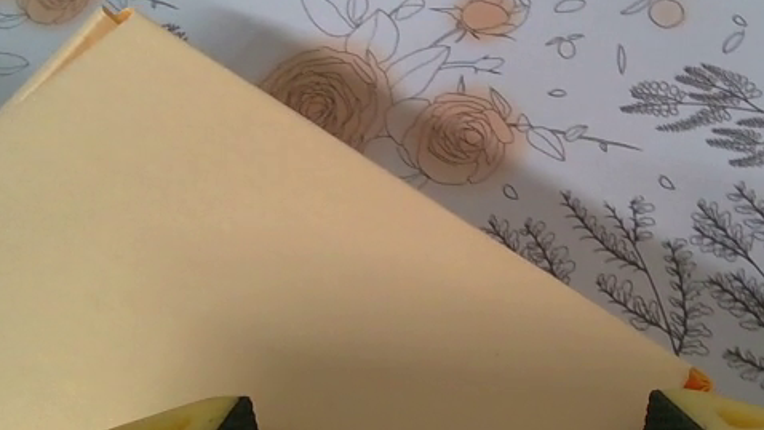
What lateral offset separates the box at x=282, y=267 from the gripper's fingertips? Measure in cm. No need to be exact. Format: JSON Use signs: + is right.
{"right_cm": -3}
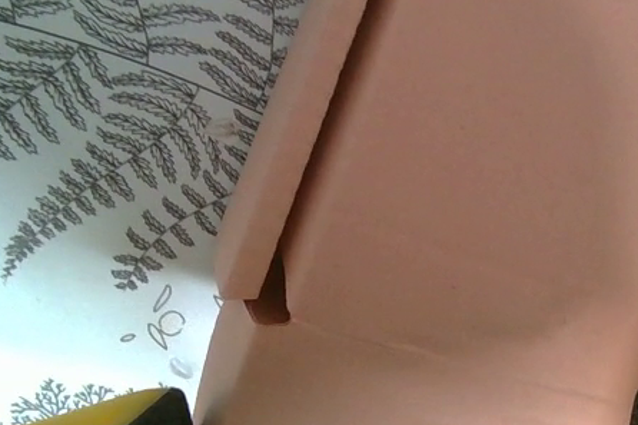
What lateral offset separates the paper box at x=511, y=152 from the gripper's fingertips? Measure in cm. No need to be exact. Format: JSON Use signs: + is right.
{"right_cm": 2}
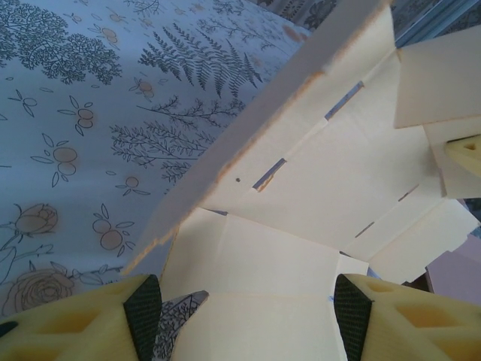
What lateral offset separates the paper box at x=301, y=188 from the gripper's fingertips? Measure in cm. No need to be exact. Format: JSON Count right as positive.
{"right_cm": 3}
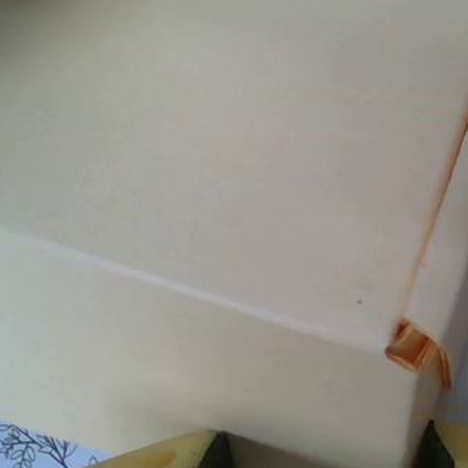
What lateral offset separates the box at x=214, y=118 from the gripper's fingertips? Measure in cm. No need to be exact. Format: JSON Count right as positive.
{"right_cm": -2}
